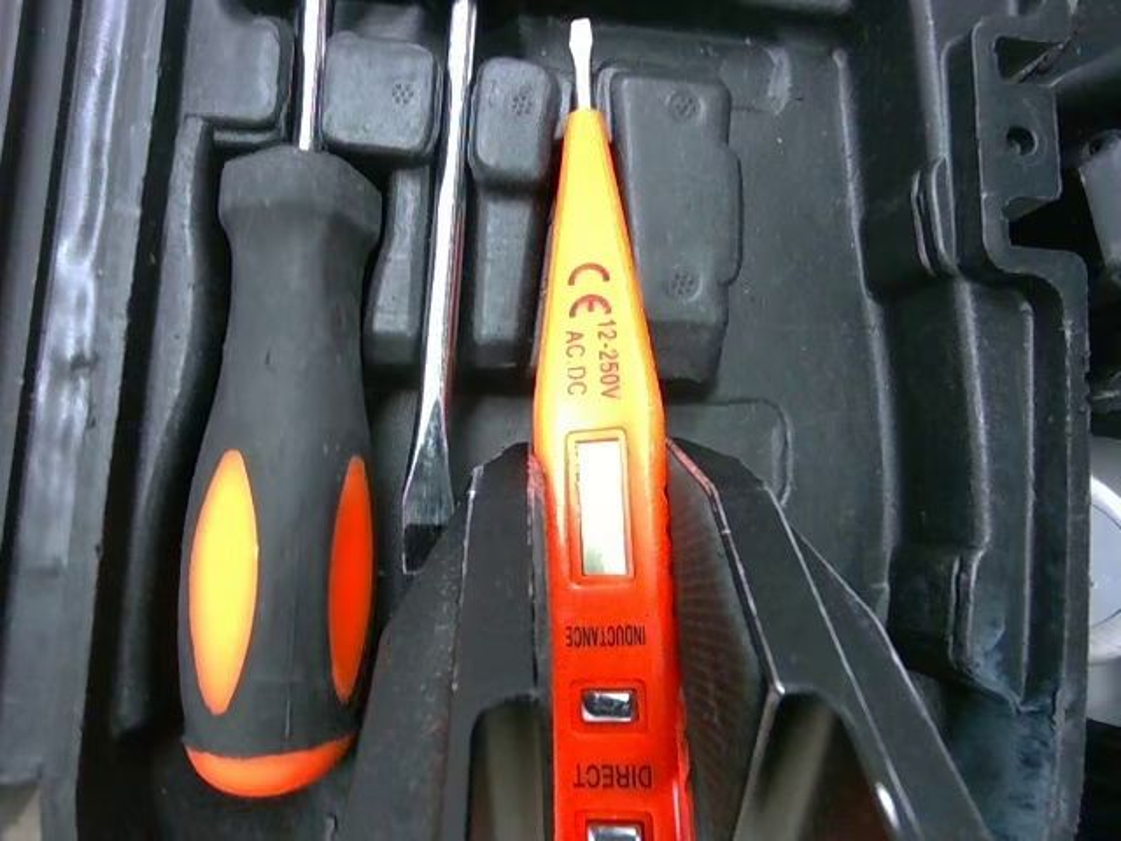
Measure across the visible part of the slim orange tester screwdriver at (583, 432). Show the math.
Actual size ≈ 1.8 cm
Edges: (532, 436), (667, 428)
Size in pixels = √((667 - 532)² + (436 - 428)²) = 135 px
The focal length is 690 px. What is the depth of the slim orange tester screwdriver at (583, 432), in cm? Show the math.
Depth = focal length × actual size / size in pixels = 690 × 1.8 / 135 = 9.2 cm
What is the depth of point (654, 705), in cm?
8.2
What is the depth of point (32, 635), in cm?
8.5
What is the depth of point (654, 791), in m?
0.08
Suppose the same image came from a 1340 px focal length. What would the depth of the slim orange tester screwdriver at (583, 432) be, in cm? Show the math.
Depth = focal length × actual size / size in pixels = 1340 × 1.8 / 135 = 17.9 cm
